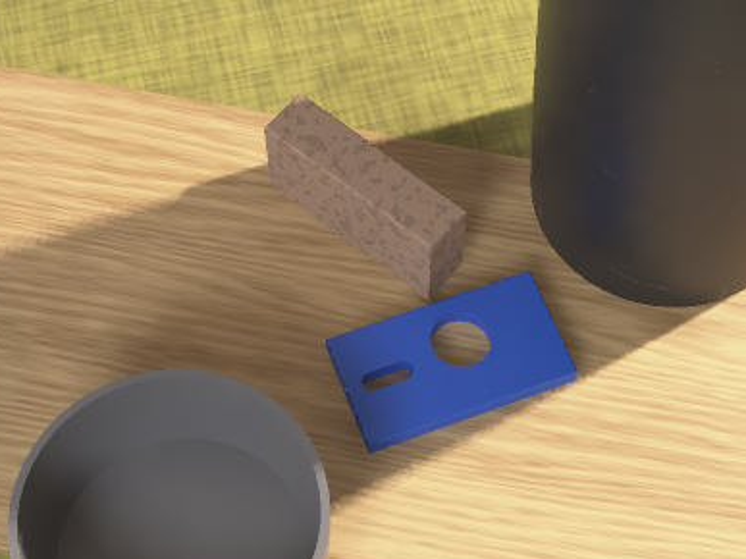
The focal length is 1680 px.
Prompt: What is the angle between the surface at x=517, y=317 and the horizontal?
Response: roughly 0°

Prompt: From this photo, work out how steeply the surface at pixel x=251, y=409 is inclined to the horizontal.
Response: roughly 87°

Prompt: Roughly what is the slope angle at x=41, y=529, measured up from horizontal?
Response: roughly 80°

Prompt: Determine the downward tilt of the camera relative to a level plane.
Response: roughly 62°

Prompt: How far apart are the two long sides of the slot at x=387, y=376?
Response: roughly 0.3 inches

